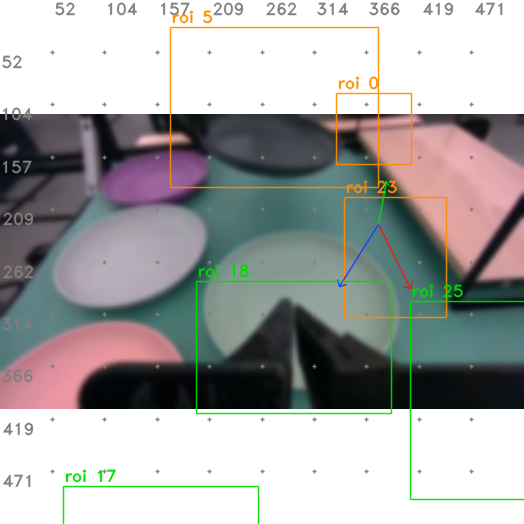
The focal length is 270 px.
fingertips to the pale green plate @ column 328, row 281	214 mm.
